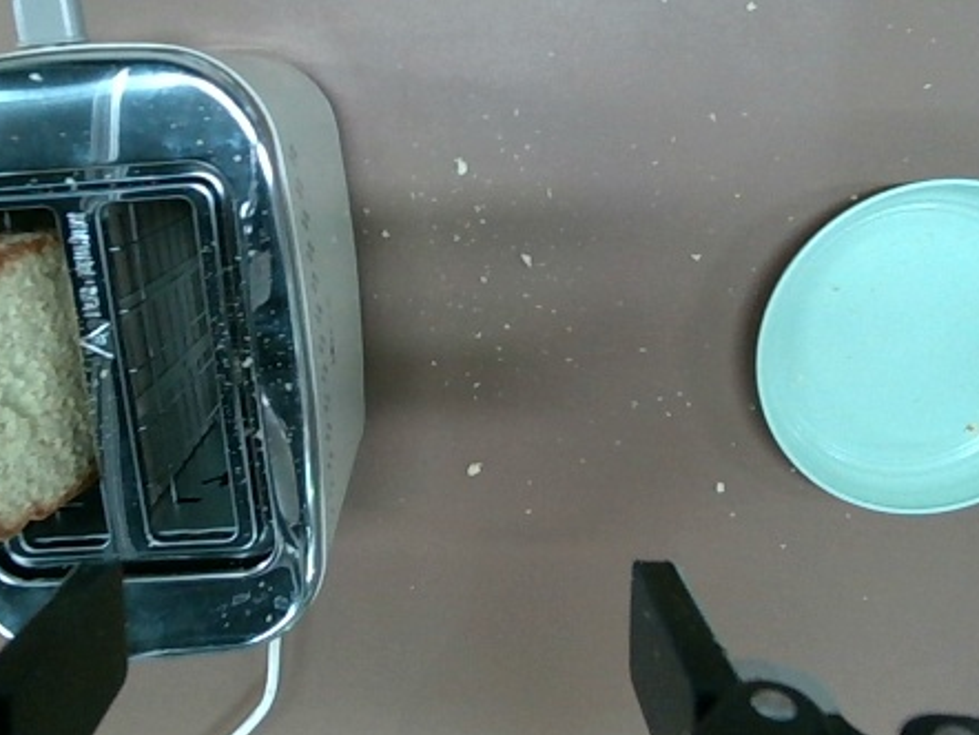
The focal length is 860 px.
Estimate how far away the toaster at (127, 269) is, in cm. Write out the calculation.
True size ≈ 24.3 cm
Opposite edges: (95, 43), (182, 652)
Size in pixels = sqrt((182 - 95)^2 + (652 - 43)^2) = 615 px
Distance = focal length * true size / size in pixels = 860 * 24.3 / 615 = 34.0 cm
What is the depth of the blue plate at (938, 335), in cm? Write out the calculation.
True size ≈ 19.8 cm
Opposite edges: (934, 182), (934, 510)
Size in pixels = 510 - 182 = 328 px
Distance = focal length * true size / size in pixels = 860 * 19.8 / 328 = 51.9 cm
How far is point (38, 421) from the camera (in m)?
0.326
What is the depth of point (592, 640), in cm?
55.2
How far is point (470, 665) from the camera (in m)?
0.557
